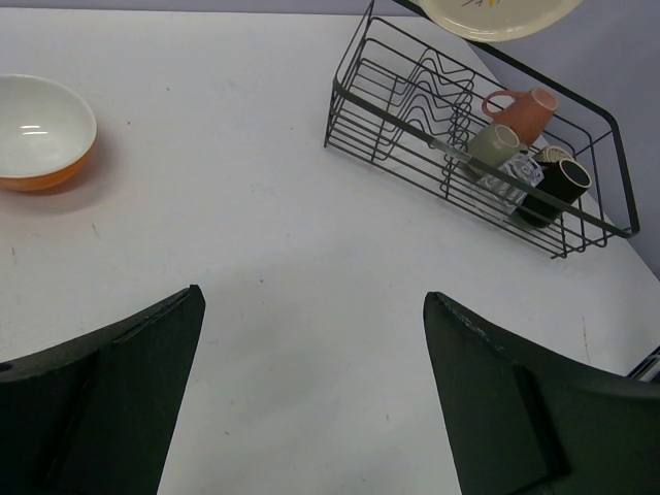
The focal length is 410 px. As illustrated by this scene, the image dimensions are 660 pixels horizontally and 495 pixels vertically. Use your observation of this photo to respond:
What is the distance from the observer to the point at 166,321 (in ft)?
0.384

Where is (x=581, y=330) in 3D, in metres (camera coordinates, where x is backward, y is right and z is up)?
(-0.526, 0.332, -0.106)

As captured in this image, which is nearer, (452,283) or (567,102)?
(452,283)

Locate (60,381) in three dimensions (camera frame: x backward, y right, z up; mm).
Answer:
(-72, -48, -24)

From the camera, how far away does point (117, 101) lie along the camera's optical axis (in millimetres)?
450

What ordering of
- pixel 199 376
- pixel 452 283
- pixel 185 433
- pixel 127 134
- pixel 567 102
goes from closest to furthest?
pixel 185 433, pixel 199 376, pixel 127 134, pixel 452 283, pixel 567 102

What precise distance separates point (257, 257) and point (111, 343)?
32.5 centimetres

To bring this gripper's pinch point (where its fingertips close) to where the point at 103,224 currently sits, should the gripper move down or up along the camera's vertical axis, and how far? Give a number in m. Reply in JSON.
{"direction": "up", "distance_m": 0.042}

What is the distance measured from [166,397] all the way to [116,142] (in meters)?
0.388

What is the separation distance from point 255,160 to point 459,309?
396 mm

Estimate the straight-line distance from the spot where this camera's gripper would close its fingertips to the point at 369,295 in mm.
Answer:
296

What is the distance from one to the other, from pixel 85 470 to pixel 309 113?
518 mm

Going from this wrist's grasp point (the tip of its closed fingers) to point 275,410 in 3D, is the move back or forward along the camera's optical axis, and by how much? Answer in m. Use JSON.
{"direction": "forward", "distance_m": 0.202}

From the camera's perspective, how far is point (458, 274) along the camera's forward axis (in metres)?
0.498

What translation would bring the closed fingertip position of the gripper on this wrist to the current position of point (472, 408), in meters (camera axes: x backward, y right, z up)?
(0.049, 0.042, -0.022)

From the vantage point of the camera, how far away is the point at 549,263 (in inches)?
22.25

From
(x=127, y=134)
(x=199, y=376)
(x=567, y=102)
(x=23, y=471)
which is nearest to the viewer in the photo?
(x=23, y=471)

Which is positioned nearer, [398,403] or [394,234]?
[398,403]

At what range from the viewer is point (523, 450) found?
0.244 feet

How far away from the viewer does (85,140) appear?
37.2 centimetres

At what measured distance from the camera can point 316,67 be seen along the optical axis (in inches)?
23.53

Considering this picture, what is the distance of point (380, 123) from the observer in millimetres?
586

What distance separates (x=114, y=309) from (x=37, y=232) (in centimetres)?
10.0

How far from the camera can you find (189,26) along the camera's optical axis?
1.796ft

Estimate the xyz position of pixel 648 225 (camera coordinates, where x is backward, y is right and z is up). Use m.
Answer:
(-0.664, 0.532, 0.041)

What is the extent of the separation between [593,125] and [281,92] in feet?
1.715

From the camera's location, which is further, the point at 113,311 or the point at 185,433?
the point at 113,311
